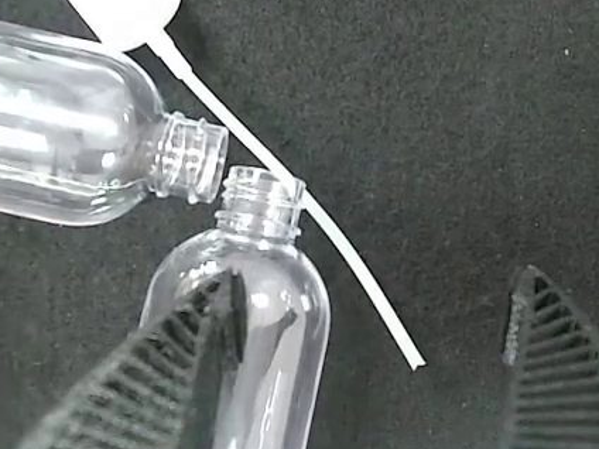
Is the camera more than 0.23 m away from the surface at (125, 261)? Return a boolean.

False

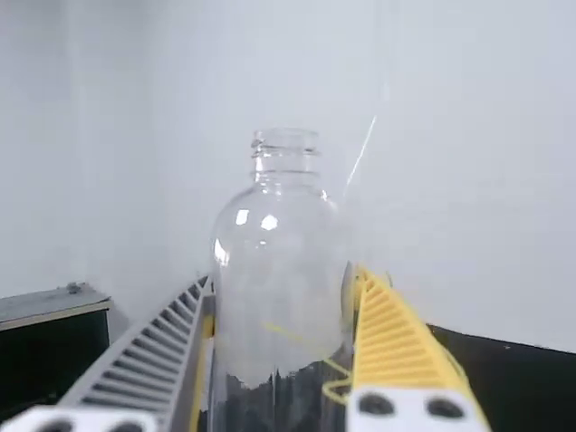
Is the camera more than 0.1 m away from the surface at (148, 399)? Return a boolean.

False

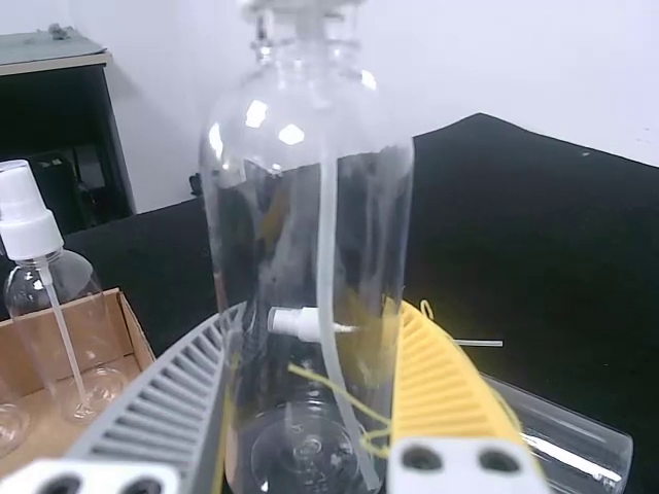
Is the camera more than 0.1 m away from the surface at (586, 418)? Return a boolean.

True

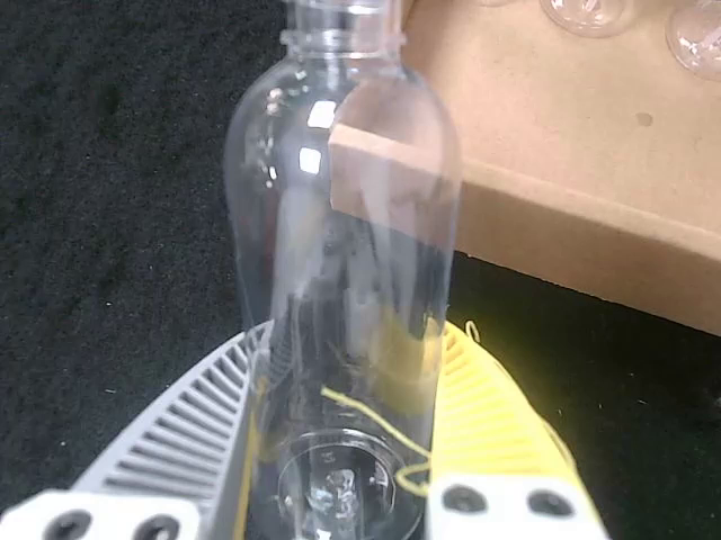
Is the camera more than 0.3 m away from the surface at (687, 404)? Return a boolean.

False

